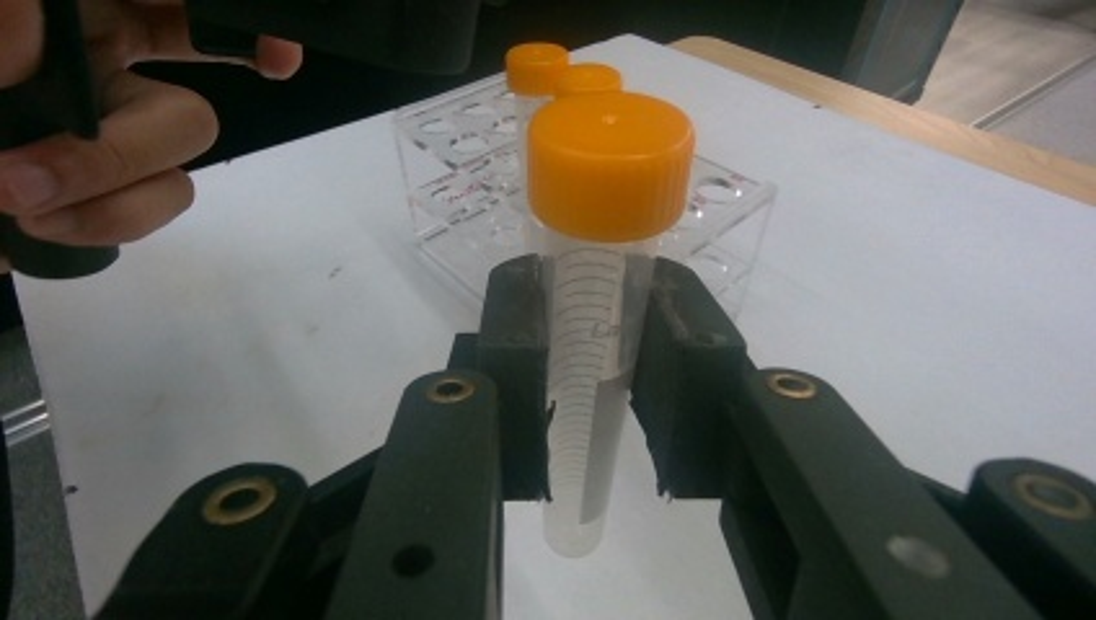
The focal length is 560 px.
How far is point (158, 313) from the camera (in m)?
0.272
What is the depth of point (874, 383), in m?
0.238
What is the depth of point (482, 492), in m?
0.056
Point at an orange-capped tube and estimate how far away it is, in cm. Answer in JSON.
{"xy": [588, 251], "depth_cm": 7.0}
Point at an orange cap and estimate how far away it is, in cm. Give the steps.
Position in the image: (538, 60)
Edge pixels: (507, 69), (564, 69)
Size in the image = 564 - 507 = 57 px
Physical size ~ 1.9 cm
Depth = focal length * physical size / size in the image = 560 * 1.9 / 57 = 18.7 cm
